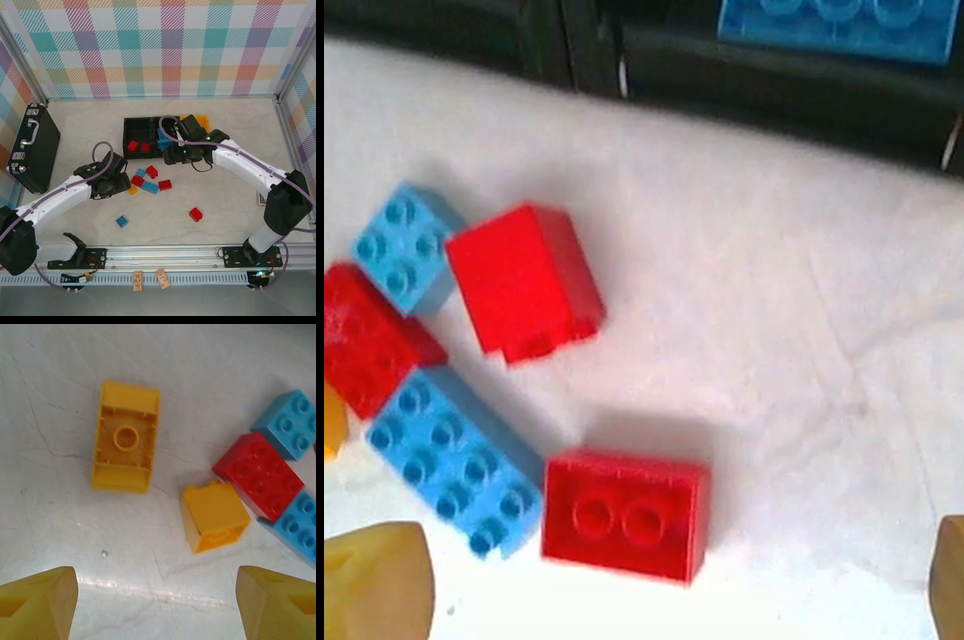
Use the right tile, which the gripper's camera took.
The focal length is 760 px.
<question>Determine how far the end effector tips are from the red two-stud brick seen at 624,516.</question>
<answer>~138 millimeters</answer>
